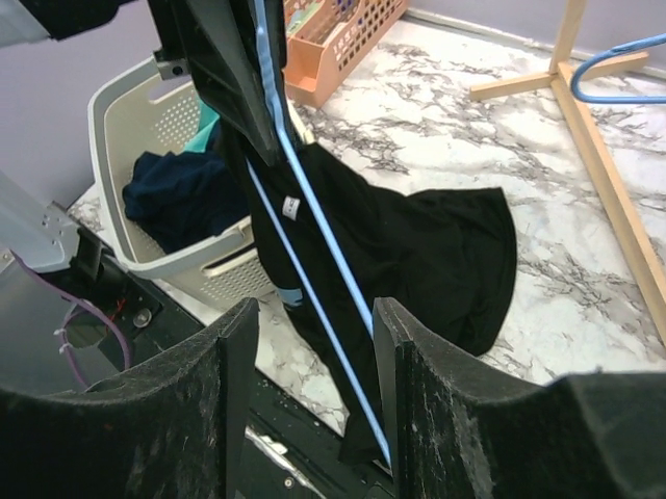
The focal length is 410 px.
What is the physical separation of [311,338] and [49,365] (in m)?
0.441

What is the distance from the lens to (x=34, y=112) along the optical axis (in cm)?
71.5

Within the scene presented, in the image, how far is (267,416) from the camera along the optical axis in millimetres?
538

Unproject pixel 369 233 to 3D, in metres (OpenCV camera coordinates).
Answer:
(0.040, -0.021, 0.474)

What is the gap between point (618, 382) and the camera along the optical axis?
3.5 centimetres

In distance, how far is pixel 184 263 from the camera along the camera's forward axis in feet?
1.474

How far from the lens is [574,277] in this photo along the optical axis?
530 millimetres

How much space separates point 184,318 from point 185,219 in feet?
0.533

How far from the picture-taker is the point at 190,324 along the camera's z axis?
2.043ft

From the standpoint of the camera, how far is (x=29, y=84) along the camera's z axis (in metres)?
0.690

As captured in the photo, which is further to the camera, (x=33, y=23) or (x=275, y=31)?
(x=33, y=23)

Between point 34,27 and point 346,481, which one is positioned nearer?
point 34,27

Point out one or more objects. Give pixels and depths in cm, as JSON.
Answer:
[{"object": "shirt", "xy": [427, 250], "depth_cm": 56.5}]

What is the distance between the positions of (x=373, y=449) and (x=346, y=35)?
0.679 metres

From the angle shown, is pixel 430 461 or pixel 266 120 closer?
pixel 430 461

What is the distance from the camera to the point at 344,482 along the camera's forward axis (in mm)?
483

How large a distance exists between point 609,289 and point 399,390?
21.09 inches

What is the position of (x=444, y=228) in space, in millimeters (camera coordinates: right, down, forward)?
(158, -33, 589)
